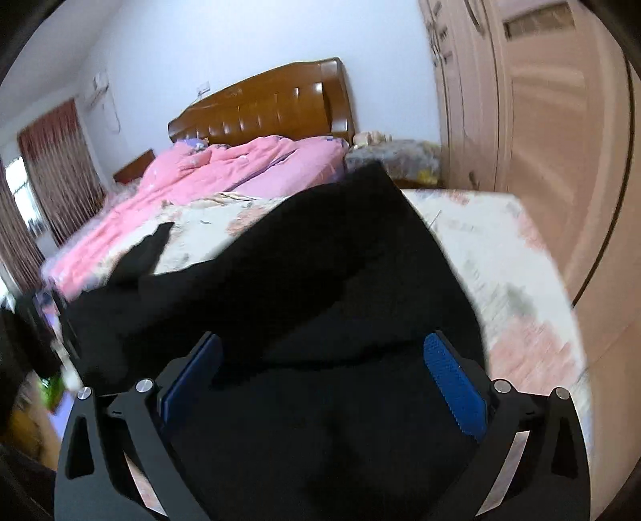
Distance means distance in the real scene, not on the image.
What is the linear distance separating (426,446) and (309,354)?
0.425 ft

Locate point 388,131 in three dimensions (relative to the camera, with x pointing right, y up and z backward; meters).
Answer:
(0.454, 0.928, -1.482)

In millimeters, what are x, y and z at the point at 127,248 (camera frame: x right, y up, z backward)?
(-603, 56, -595)

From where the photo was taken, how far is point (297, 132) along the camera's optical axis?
59.75 inches

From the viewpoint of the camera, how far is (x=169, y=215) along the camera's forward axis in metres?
0.698

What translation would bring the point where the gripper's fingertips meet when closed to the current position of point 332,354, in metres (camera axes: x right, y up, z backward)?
(0.008, -0.040, -0.080)

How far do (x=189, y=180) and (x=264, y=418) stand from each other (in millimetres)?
1297

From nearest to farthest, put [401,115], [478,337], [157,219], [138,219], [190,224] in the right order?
[478,337], [190,224], [157,219], [138,219], [401,115]

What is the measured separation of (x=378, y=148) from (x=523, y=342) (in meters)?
1.461

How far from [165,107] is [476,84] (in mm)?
2690

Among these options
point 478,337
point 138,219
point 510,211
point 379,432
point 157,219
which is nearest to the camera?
point 379,432

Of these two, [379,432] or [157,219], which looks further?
[157,219]

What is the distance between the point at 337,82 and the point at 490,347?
64.94 inches

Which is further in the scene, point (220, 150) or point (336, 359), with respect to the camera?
point (220, 150)

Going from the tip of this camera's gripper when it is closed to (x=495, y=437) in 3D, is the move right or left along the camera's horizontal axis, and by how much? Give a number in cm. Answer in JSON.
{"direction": "right", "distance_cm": 4.5}

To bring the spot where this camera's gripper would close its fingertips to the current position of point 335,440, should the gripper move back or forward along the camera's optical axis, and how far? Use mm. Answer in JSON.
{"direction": "forward", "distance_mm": 24}

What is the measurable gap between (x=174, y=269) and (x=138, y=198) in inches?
46.57

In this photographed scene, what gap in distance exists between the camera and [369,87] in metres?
1.304

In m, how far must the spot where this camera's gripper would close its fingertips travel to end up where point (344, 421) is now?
0.091

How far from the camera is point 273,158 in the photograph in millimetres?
1205

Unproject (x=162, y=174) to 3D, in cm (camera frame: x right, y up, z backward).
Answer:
(-108.4, 63.0, -134.9)

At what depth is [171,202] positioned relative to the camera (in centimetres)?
92.7

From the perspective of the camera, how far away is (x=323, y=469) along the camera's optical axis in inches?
5.34

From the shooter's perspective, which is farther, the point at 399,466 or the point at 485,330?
the point at 485,330

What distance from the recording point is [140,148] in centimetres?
222.8

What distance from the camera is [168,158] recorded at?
1485mm

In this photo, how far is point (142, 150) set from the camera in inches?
87.95
